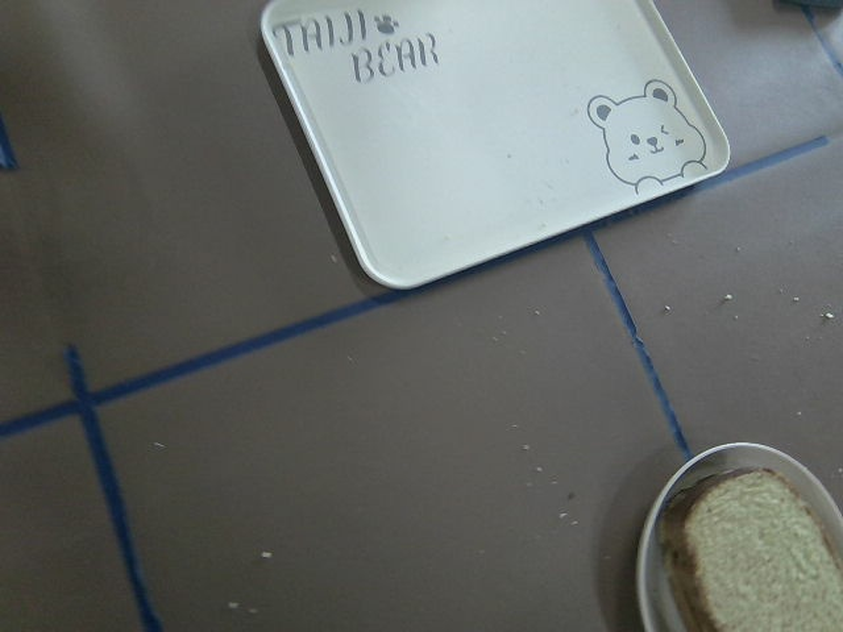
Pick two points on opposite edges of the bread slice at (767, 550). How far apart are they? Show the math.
True span ≈ 12.2 cm
Edges: (664, 550), (833, 550)
Apparent span = 833 - 664 = 169 px
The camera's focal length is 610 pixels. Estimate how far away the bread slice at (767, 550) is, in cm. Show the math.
Depth = focal length * true span / apparent span = 610 * 12.2 / 169 = 44.0 cm
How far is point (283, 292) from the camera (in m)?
0.44
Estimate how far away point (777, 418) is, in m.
0.53
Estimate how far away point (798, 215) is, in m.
0.59
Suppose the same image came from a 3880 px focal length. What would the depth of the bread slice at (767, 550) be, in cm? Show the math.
Depth = focal length * true span / apparent span = 3880 * 12.2 / 169 = 280.1 cm
